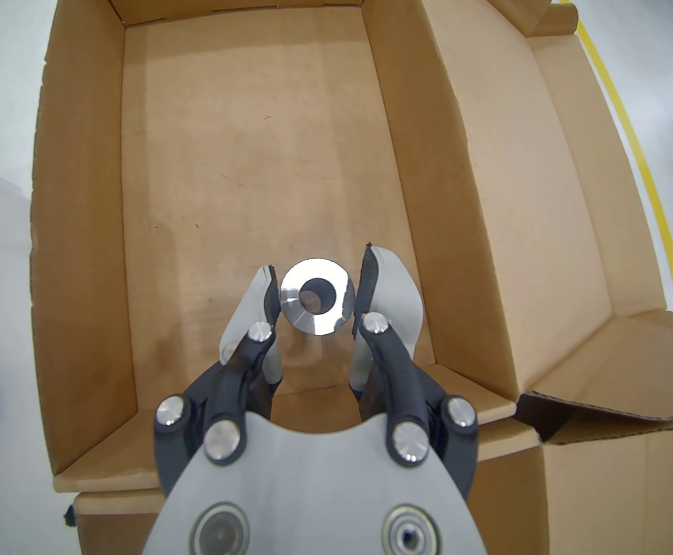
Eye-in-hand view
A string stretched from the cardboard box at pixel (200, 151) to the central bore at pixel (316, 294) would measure 5.7 inches.
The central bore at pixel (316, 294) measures 0.7 inches across.
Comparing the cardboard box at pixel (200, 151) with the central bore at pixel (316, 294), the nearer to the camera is the central bore.
